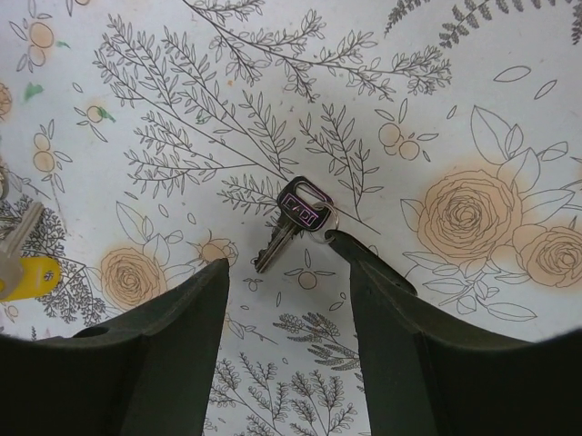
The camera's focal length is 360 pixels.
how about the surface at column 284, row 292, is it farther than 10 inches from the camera No
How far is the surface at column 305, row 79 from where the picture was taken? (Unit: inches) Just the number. 5.9
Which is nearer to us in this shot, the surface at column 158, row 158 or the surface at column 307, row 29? surface at column 307, row 29
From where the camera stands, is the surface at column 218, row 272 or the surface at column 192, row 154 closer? surface at column 218, row 272
